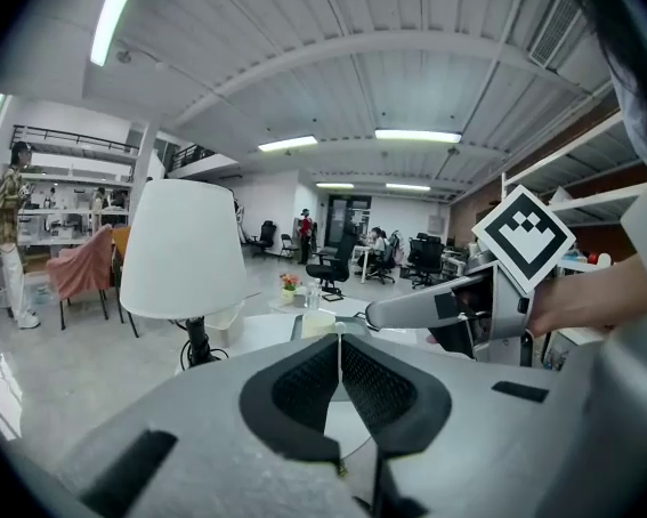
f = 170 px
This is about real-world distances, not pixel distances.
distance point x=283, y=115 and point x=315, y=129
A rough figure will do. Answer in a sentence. The straight-line distance between point x=283, y=115 and point x=315, y=129 is 0.6 m.
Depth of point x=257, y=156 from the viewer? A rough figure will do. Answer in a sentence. Relative to the camera, point x=257, y=156 sits at a depth of 3.9 m.
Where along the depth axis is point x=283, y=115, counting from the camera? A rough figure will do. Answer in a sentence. The scene depth at point x=283, y=115 is 2.3 m.
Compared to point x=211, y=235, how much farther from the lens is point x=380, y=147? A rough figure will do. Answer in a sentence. The camera's distance to point x=380, y=147 is greater than its distance to point x=211, y=235 by 2.7 m.
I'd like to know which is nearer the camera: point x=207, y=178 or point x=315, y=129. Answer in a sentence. Of the two, point x=207, y=178 and point x=315, y=129, the one nearest the camera is point x=315, y=129.
